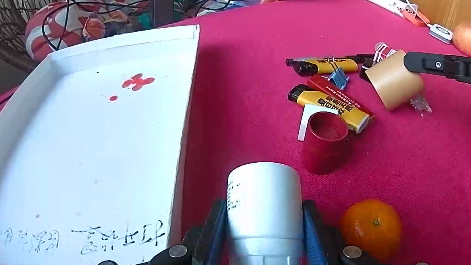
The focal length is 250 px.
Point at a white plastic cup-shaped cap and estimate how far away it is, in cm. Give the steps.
Pixel: (266, 190)
Endpoints: (228, 230), (302, 228)
Size in pixels = sqrt((302 - 228)^2 + (230 - 228)^2) = 74 px
True size: about 3.2 cm
Depth = focal length * true size / size in pixels = 250 * 3.2 / 74 = 10.8 cm
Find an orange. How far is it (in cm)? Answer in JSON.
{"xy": [371, 230], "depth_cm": 12.5}
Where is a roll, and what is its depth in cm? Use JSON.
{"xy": [395, 83], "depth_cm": 20.1}
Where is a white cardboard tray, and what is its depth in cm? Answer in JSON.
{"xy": [68, 135], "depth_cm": 19.1}
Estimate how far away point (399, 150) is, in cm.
20.0
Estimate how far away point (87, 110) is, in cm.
21.5
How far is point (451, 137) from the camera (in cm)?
21.5
